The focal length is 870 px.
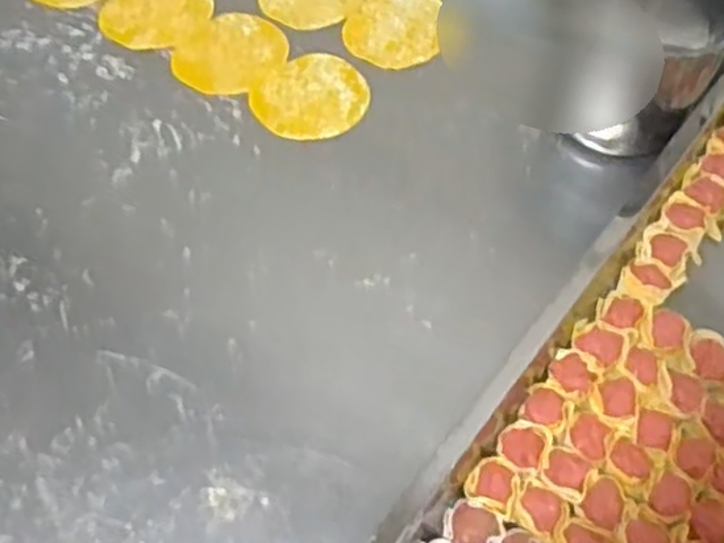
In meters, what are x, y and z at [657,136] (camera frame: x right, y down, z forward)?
(0.219, -0.101, 0.627)

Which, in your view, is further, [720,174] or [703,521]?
[720,174]

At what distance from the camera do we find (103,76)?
0.70 meters

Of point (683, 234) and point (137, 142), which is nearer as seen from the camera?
point (683, 234)

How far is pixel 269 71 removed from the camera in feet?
2.27

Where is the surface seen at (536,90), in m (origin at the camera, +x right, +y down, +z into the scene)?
(0.137, -0.142, 0.666)

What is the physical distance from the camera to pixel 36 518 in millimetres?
547

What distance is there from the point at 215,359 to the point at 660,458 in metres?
0.29

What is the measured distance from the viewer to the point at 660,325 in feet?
1.79

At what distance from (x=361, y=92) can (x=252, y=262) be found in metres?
0.17

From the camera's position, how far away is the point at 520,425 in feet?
1.71

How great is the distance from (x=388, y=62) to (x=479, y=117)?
8.9 cm

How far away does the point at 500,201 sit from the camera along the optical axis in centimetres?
63.2

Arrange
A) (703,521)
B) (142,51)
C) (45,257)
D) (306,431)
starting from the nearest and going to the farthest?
(703,521) < (306,431) < (45,257) < (142,51)

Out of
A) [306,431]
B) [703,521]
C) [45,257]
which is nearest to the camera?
[703,521]

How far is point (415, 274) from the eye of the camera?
0.61 m

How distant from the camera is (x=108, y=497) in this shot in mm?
549

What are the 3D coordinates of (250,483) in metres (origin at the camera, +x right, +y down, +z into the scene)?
(-0.067, 0.130, 0.546)

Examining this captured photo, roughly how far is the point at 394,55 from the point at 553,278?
229mm

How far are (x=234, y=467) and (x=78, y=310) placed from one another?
0.525ft

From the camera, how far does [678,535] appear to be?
48.9 cm

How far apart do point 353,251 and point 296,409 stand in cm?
12.0

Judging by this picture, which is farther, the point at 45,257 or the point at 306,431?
the point at 45,257
